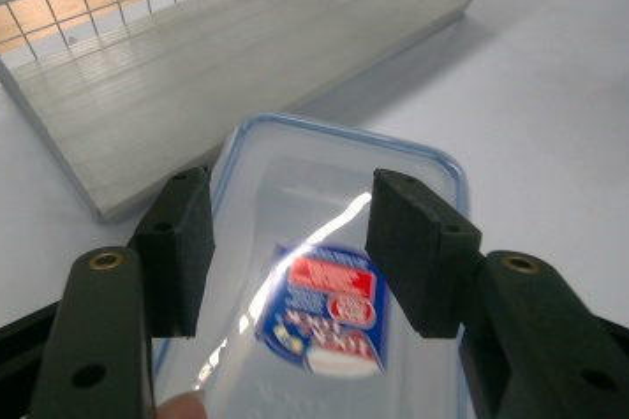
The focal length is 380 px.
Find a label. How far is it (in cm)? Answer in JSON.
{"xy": [325, 317], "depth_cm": 15.1}
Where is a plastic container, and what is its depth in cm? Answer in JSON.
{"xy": [295, 166], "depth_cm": 19.2}
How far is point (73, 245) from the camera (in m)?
0.23
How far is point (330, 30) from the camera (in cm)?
33.7
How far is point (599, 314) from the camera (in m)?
0.23
